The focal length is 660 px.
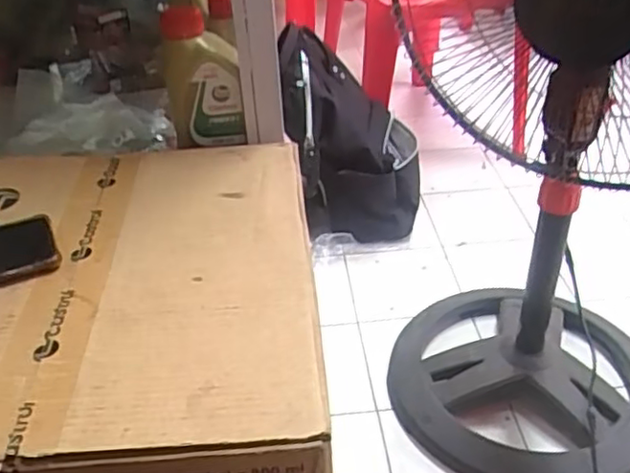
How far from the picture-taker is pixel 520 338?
1019mm

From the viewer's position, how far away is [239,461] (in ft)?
1.371

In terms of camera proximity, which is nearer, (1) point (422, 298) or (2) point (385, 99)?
(1) point (422, 298)

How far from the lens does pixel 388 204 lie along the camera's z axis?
138.1 centimetres

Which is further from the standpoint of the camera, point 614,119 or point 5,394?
point 614,119

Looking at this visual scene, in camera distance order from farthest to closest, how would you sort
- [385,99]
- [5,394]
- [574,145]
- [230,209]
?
[385,99], [574,145], [230,209], [5,394]

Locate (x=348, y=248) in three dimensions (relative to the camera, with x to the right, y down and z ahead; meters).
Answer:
(0.070, 0.024, 1.360)

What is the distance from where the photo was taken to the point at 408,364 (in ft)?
3.568

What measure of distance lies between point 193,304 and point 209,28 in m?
0.376

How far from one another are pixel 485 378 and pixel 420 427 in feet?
0.412

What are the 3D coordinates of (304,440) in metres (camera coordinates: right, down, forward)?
(-0.006, 0.128, 0.416)

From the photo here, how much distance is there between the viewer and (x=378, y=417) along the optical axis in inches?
40.13

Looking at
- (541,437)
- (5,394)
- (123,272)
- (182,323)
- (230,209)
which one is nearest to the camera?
(5,394)

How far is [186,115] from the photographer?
76.5cm

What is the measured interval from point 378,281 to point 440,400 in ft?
1.112

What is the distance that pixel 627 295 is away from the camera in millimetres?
1275

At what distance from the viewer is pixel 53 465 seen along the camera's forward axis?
0.410m

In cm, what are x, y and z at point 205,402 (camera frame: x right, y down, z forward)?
(-7.3, 11.0, 44.0)

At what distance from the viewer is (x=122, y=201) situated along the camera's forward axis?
0.661m

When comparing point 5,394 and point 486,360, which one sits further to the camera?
point 486,360

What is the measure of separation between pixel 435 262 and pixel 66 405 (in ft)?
3.259

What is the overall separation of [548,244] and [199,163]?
0.495 m

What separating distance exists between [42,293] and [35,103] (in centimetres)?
58.5
